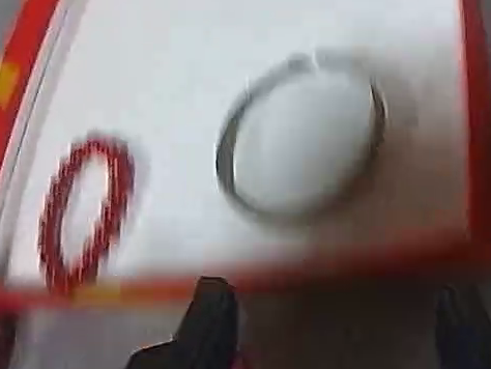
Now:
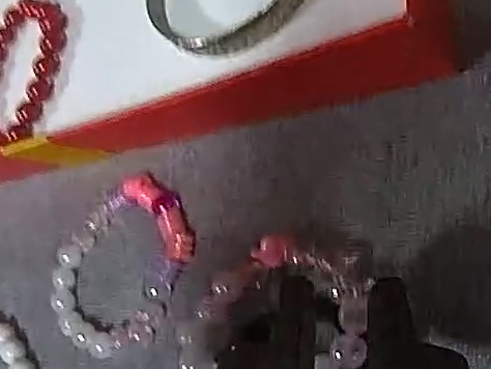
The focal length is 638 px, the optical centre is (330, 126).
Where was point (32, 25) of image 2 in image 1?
[99, 164]
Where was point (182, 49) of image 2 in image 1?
[250, 216]
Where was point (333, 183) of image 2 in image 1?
[388, 356]
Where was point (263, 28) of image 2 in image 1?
[328, 207]
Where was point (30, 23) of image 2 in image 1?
[97, 161]
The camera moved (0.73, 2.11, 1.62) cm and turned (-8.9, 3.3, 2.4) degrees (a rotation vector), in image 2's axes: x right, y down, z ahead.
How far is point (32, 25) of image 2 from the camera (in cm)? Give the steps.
In image 1: (99, 164)
Lens distortion: too large to triangulate
Estimated depth ≈ 24.4 cm
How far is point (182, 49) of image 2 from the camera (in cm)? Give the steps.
In image 1: (250, 216)
Lens distortion: small
Without the rotation = (250, 216) rotated by (8.9, -3.3, -2.4) degrees = (215, 121)
Shift in y = 121 − 49 = 72 px
Pixels from centre = 121 − 126 = -5 px
Depth = (focal length × move down − pixels from centre × move ahead) ÷ shift = (638 × 2.11 − (-5) × 1.62) ÷ 72 = (1346.18 − (-8.1)) ÷ 72 = 1354.28 ÷ 72 = 18.8 cm
